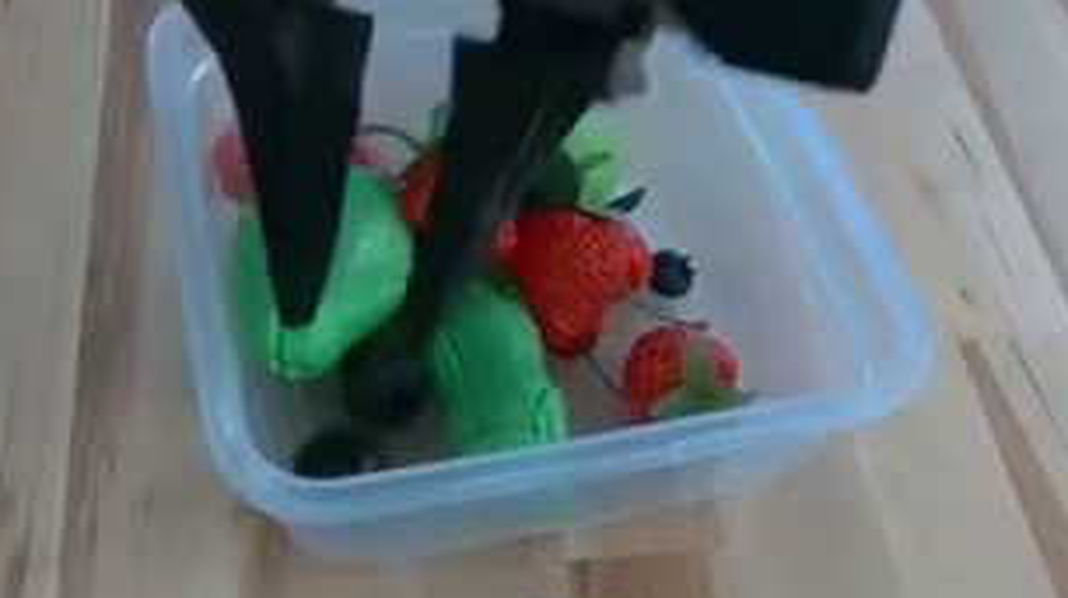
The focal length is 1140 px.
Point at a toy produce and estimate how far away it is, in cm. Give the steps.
Pixel: (505, 407)
Edges: (434, 380), (543, 354)
Size in pixels = √((543 − 434)² + (380 − 354)²) = 112 px
True size ≈ 3.0 cm
Distance from the camera = focal length × true size ÷ size in pixels = 1140 × 3.0 ÷ 112 = 30.5 cm
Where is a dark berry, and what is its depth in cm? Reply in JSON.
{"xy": [667, 267], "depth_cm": 34.7}
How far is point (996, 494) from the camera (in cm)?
33.2
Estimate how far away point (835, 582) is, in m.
0.312
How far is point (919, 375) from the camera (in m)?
0.268
